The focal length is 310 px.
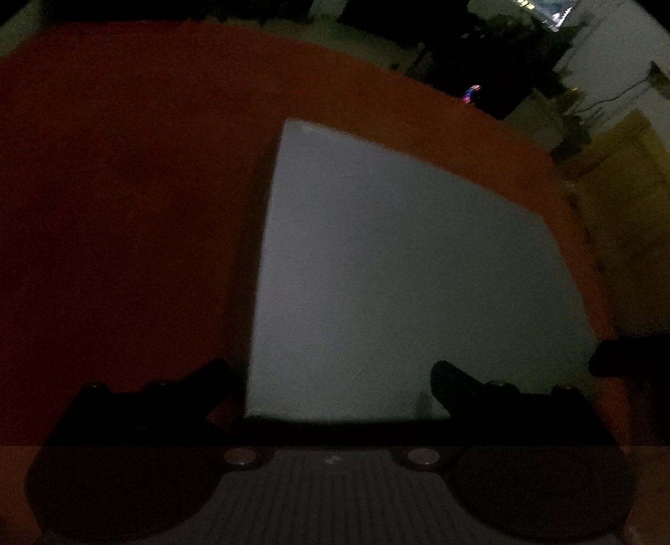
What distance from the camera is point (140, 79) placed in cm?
41.4

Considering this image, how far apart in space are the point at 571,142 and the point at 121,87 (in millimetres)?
1446

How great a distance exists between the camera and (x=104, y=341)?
0.247m

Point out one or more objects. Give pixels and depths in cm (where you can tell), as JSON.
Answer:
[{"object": "dark red-brown table", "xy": [117, 209], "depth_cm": 30.7}, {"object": "yellowish cabinet", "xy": [628, 201]}]

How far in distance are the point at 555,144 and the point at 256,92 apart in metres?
1.173

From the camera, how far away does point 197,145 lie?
386 millimetres

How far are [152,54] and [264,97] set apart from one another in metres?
0.322

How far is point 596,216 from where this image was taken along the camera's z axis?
806mm

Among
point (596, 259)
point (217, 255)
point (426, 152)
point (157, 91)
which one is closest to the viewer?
point (217, 255)

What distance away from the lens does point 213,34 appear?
0.552 meters

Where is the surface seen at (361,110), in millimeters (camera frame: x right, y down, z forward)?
(63, -366, 554)

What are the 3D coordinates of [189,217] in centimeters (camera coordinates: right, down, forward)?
(-16.4, -9.0, 33.7)

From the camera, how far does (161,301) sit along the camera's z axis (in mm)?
286

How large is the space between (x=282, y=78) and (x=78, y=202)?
45.6 centimetres

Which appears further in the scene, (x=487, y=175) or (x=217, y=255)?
(x=487, y=175)

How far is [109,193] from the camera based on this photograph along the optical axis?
12.24 inches

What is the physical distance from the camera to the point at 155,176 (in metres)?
0.344

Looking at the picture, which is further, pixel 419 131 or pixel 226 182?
pixel 419 131
